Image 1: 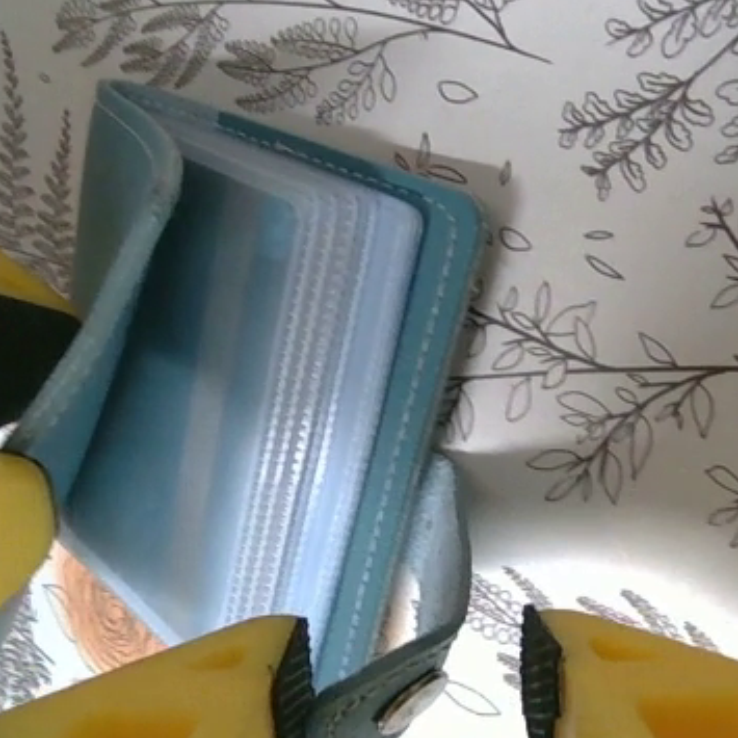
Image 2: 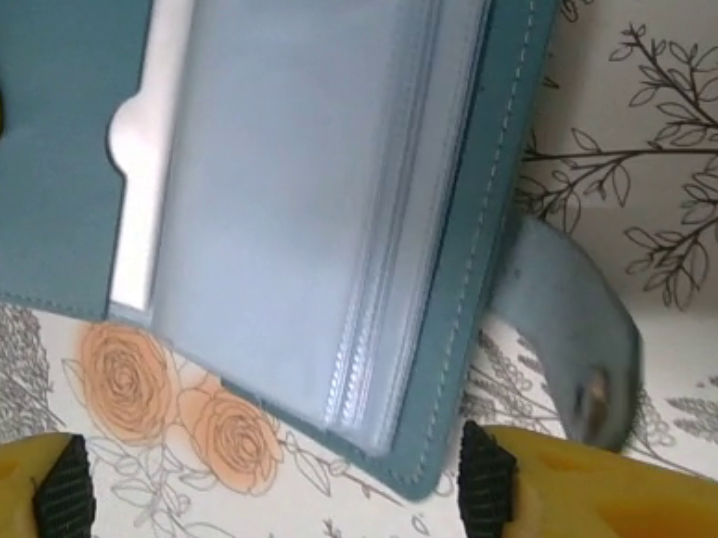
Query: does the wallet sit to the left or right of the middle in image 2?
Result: Left
